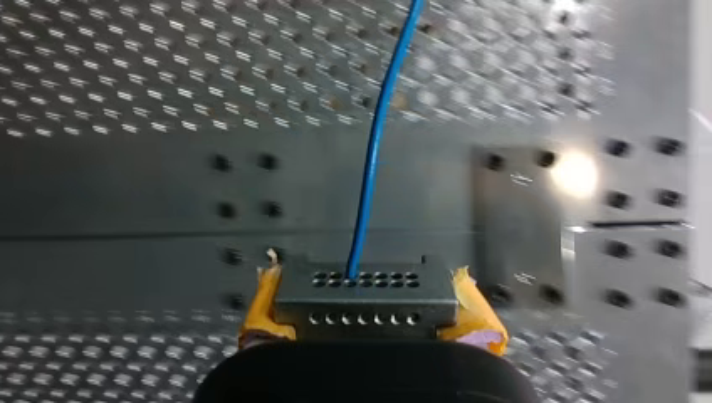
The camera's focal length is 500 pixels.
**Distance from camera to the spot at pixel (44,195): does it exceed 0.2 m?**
Yes.

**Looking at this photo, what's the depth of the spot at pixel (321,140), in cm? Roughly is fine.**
It's roughly 32 cm from the lens.

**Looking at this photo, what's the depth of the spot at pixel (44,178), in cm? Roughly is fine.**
Roughly 34 cm.

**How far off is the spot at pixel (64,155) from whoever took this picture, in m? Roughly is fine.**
Depth: 0.33 m.

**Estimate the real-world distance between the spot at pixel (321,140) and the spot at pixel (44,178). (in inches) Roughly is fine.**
7 in or so.

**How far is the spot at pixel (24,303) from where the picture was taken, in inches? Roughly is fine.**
14 in from the camera.

